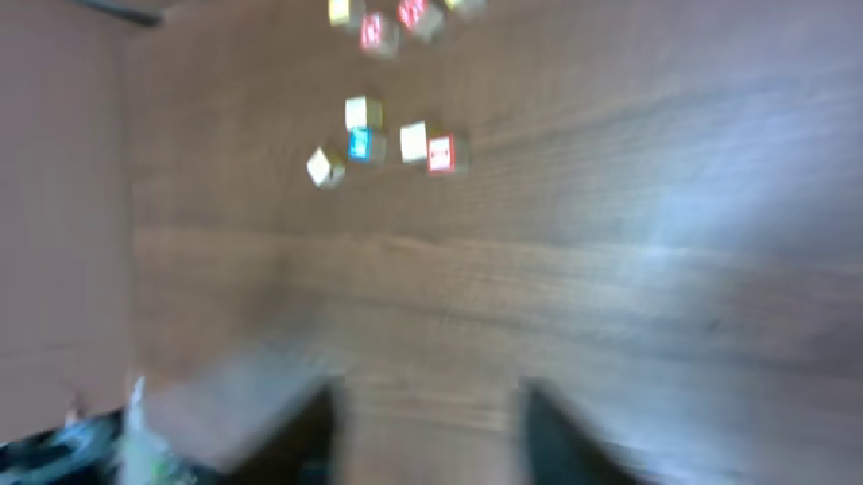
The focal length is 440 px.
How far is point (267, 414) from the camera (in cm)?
65.0
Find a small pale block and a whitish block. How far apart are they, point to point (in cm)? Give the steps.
Small pale block: at (325, 167), depth ≈ 50.9 cm
Whitish block: at (364, 109), depth ≈ 46.9 cm
Difference across the image ≈ 7.6 cm
Depth difference = 50.9 - 46.9 = 4.0 cm
Straight-line distance = √(difference across the image² + depth difference²) = √(7.6² + 4.0²) = 8.6 cm
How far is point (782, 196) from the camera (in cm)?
29.3
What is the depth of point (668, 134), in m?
0.332
